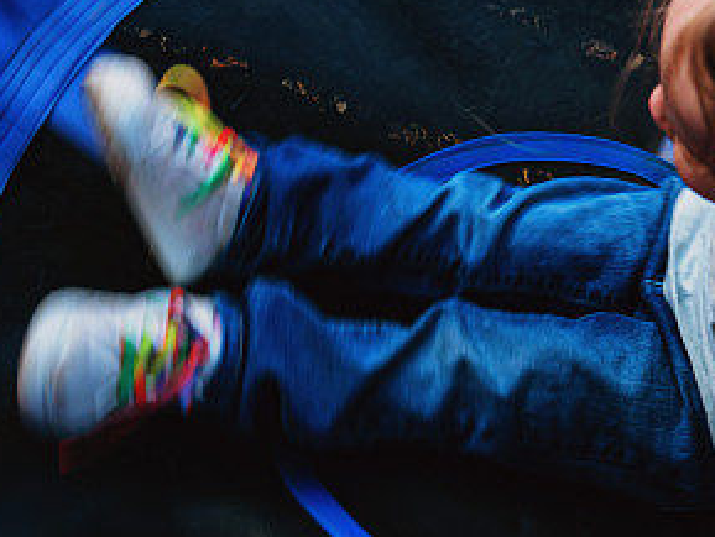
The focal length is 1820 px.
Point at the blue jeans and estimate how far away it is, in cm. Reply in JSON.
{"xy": [463, 322], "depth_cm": 116.7}
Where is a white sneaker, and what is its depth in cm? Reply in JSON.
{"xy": [169, 162], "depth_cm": 116.3}
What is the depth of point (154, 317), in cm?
112.6
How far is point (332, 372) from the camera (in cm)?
114.7
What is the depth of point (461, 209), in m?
1.21
